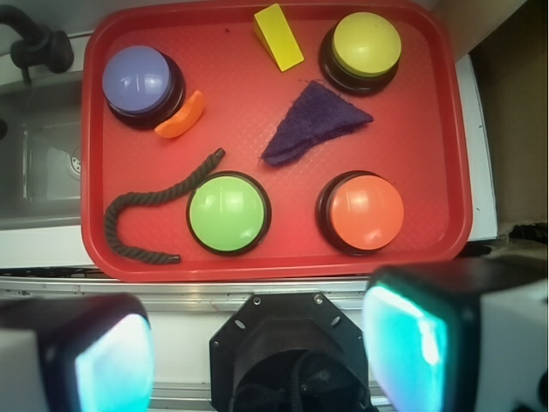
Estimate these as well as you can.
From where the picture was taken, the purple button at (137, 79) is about 0.278m away.
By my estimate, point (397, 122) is 0.309m from the camera.
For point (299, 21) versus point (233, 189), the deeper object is point (299, 21).
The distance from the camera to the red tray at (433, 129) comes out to 0.311m.
